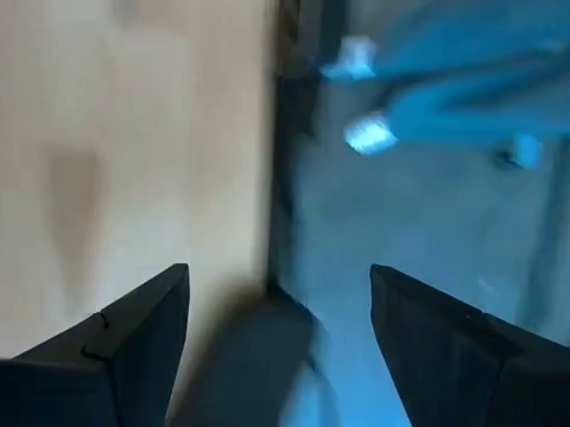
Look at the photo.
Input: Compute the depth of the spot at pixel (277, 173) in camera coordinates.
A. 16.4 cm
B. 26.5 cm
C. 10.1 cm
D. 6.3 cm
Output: B
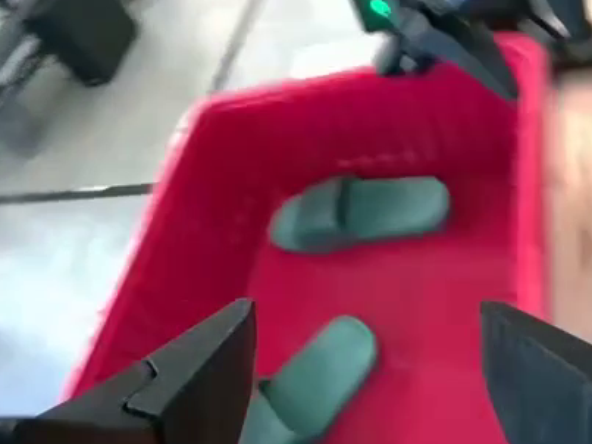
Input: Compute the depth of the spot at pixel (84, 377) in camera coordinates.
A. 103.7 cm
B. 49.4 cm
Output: B
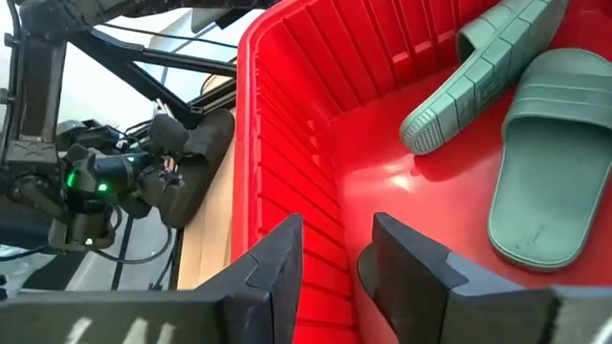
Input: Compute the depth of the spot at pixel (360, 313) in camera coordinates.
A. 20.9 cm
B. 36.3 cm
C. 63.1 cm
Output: B
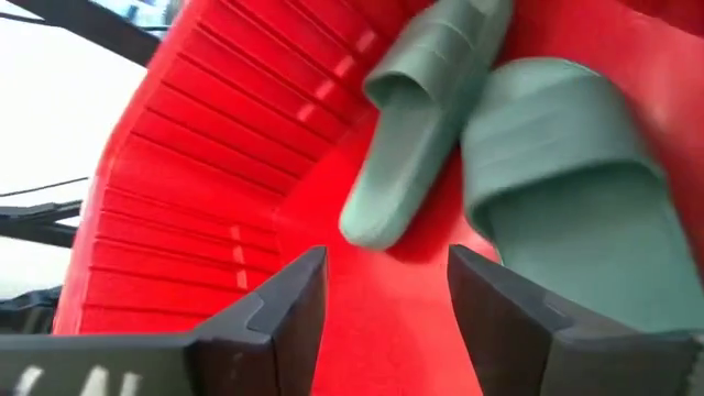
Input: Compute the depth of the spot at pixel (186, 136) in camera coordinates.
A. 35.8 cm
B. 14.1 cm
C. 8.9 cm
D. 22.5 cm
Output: A
